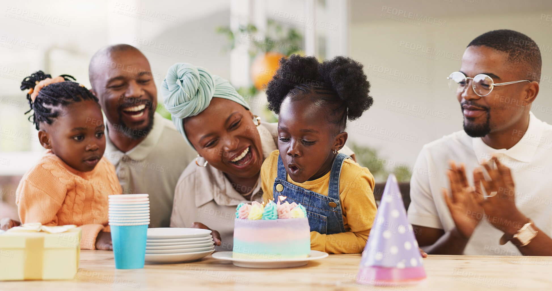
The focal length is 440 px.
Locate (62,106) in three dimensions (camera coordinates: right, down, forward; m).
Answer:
(-0.89, -0.16, 1.83)

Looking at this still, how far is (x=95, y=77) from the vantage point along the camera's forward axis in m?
2.37

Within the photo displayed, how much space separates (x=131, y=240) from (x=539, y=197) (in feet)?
6.27

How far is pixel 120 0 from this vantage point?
4828mm

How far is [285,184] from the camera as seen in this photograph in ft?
5.38

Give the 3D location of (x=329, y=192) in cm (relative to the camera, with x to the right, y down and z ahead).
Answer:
(19, 16, 155)

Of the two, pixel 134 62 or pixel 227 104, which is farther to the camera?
pixel 134 62

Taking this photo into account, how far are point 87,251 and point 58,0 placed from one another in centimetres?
421

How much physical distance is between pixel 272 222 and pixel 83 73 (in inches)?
170

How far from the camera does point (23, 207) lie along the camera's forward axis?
1.72 metres

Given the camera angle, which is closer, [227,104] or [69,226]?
[69,226]

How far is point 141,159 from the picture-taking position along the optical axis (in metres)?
2.38

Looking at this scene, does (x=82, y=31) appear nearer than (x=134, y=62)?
No

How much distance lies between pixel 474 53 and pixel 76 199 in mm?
1948

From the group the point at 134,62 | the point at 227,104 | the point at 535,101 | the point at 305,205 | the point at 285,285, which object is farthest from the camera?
the point at 535,101

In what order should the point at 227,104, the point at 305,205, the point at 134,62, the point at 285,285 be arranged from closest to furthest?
the point at 285,285 < the point at 305,205 < the point at 227,104 < the point at 134,62

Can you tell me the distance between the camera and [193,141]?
1.98 meters

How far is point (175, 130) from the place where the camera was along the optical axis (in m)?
2.60

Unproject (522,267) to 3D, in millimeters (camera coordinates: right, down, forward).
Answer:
(683, 340, 1225)

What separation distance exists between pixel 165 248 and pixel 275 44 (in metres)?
3.70

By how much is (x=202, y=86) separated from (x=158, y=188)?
754 mm

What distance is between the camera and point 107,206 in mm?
1930

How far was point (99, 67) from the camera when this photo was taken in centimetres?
235
